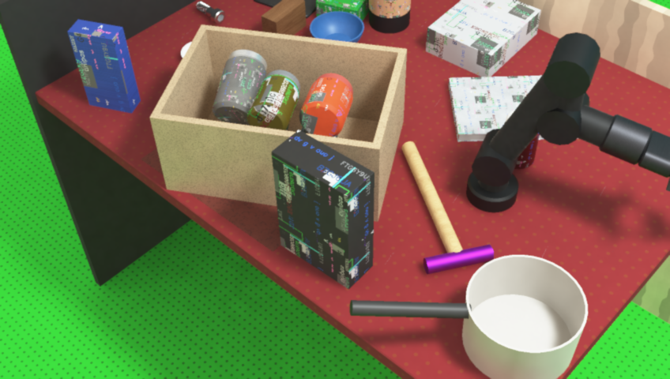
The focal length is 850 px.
<question>Estimate depth: the point at [355, 44]. Tell me briefly.</question>
<answer>The depth at the point at [355, 44] is 5.0 feet.</answer>
<question>I want to know how far the point at [493, 99] is from the camera. Answer in a sentence.</question>
<answer>The camera sees the point at [493, 99] at a depth of 5.4 feet.</answer>
<question>Guess how far the hammer at [442, 223] is from the lens. Answer in a sentence.</question>
<answer>The estimated depth of the hammer at [442, 223] from the camera is 4.6 feet.</answer>
<question>What's the camera's distance to the jar at [239, 86]? Answer in a sentence.</question>
<answer>Measured from the camera, the jar at [239, 86] is 4.8 feet away.</answer>
<question>Given 7.4 feet, is the pot at [510, 316] nearer the camera than that? Answer yes or no.</question>
<answer>yes</answer>
<question>What's the range from the camera to the point at [559, 157]? Answer in a sentence.</question>
<answer>In this image, the depth of the point at [559, 157] is roughly 5.1 feet.</answer>
<question>Which of the two, the point at [38, 143] or the point at [312, 258], is further from the camera? Answer in a sentence.</question>
<answer>Looking at the point at [38, 143] and the point at [312, 258], the one further back is the point at [38, 143].</answer>
